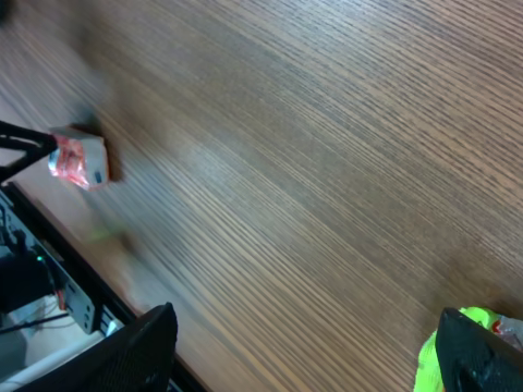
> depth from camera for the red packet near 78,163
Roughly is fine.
340mm
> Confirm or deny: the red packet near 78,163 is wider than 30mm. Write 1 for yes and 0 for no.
1
